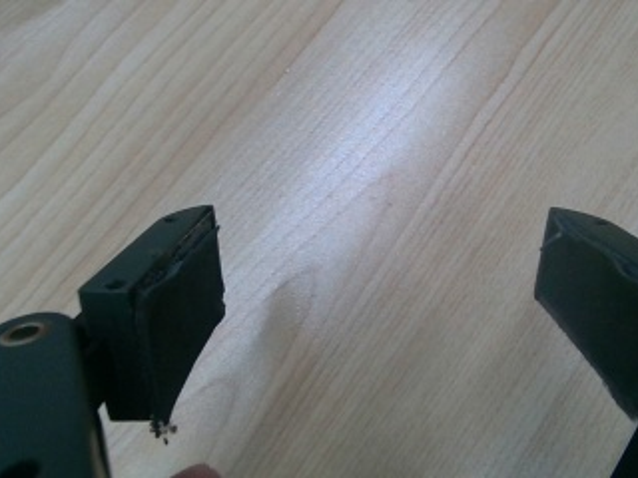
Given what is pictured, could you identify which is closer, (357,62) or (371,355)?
(371,355)

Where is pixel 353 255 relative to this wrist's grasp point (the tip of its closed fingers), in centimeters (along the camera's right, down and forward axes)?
(-0.2, 1.0, 3.2)

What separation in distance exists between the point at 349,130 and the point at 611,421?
122 millimetres

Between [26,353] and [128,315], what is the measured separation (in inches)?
0.56

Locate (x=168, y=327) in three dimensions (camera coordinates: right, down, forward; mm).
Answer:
(-27, 16, 80)

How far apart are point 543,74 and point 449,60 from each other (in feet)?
0.11

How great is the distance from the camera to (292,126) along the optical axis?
152 millimetres

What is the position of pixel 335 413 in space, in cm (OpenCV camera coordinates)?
(0.5, 5.1, 12.7)

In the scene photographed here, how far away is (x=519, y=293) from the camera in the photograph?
0.430ft

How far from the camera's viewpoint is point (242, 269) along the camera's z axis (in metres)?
0.14

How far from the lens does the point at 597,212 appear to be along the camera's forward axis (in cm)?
13.5

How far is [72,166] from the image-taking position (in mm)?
155

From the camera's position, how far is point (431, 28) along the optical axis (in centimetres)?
15.7

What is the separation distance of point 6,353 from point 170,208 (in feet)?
0.28

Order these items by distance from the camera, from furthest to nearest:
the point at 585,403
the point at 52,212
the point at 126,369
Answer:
the point at 52,212, the point at 585,403, the point at 126,369

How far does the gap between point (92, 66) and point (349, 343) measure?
0.14 m

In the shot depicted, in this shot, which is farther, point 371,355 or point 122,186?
point 122,186

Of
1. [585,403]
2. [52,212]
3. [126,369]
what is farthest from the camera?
[52,212]

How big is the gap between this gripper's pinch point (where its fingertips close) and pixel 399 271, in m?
0.04

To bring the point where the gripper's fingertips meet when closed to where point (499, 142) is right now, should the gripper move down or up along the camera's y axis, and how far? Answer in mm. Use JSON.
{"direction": "up", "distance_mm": 29}

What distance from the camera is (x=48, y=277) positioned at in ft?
0.48

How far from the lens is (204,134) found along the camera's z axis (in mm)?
154

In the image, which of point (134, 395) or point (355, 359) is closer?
point (134, 395)

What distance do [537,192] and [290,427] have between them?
0.355 ft

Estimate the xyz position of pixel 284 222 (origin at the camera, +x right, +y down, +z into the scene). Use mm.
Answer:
(-11, -6, 143)

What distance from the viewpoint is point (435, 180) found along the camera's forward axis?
5.62 inches

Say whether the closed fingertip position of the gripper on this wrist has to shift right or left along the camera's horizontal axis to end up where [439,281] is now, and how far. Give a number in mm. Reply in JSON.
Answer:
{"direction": "right", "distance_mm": 25}
